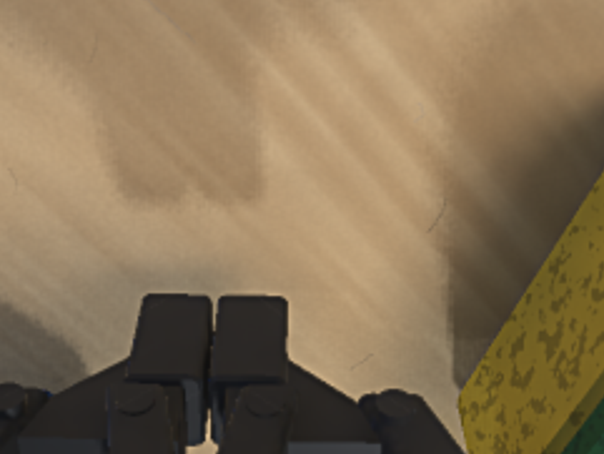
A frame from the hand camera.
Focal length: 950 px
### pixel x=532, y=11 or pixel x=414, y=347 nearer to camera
Pixel x=532, y=11.

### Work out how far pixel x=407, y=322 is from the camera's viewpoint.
0.150 m.

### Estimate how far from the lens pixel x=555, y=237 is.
0.141 m.

